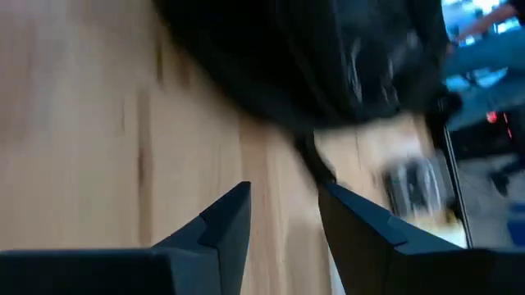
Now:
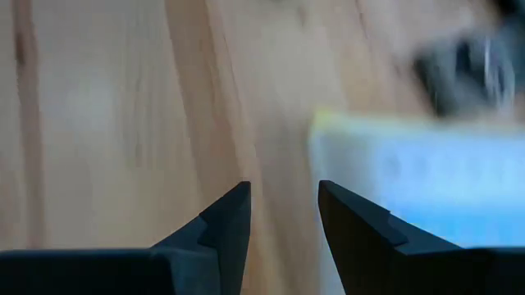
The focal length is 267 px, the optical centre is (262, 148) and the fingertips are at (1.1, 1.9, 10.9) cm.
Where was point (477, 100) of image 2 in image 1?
[418, 205]
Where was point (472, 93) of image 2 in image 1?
[416, 199]
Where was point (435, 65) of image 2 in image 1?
[395, 179]
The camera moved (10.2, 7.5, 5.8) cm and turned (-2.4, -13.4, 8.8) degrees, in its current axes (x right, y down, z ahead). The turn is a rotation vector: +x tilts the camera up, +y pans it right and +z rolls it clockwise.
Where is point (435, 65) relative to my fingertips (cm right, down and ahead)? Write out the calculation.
Match in image 1: (395, 179)
Lens distortion: small
With the camera's turn undone = (395, 179) rotated by (2.4, 13.4, -8.8) degrees = (487, 143)
Disparity in y = 143 - 65 = 78 px
Pixels from centre = 143 - 148 = -5 px
Depth = (focal length * move down - pixels from centre * move ahead) / disparity = (267 * 7.5 - (-5) * 5.8) / 78 = (2002.5 - (-29)) / 78 = 2031.5 / 78 = 26.0 cm
Right of the camera ~ 17.0 cm
Down from the camera ~ -8.2 cm
From the fingertips = (right, down, depth) - fingertips = (17.0, -8.2, 26.0) - (1.1, 1.9, 10.9) = (15.9, -10.1, 15.1) cm
Is that point where the fingertips would close? no
